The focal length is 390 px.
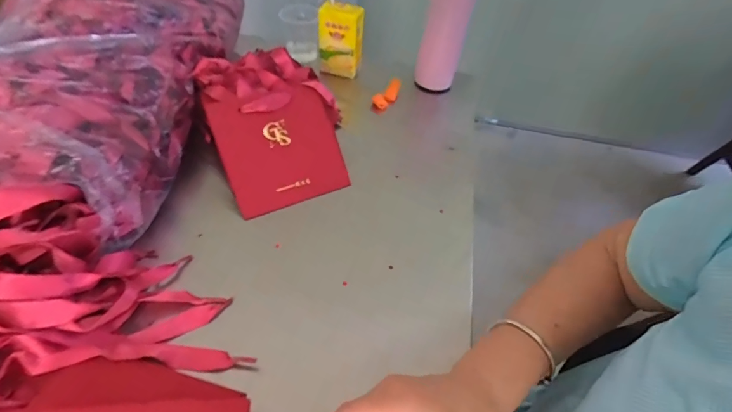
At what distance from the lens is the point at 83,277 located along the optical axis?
31.5cm

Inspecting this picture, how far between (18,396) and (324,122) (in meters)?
0.393

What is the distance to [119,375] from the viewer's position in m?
0.310

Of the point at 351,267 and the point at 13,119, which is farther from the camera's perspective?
the point at 351,267

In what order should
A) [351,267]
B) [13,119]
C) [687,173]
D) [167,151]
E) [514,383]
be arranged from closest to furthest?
1. [514,383]
2. [13,119]
3. [167,151]
4. [351,267]
5. [687,173]

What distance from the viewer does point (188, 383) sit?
1.053ft

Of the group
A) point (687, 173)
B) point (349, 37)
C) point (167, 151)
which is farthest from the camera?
point (687, 173)

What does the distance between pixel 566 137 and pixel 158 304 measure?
205.8 cm

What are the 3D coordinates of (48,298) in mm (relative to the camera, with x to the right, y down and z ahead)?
(-246, 72, 303)

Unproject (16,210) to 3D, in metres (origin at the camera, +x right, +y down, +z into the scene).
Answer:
(-0.286, 0.003, 0.319)

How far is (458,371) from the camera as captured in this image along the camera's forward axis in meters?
0.300

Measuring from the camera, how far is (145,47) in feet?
1.512

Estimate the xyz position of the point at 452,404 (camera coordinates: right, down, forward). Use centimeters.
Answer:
(5.9, 13.5, 26.5)

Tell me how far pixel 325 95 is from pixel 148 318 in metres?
0.327

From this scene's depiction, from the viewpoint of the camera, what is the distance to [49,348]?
302 mm

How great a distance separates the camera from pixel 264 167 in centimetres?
46.8

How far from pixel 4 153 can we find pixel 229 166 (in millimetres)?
197

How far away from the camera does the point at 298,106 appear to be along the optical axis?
1.620 feet

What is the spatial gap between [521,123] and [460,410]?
1762mm

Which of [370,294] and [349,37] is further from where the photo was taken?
[349,37]

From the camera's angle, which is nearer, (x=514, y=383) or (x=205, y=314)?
(x=514, y=383)

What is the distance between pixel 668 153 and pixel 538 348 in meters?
2.281

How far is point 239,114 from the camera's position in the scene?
1.520 ft
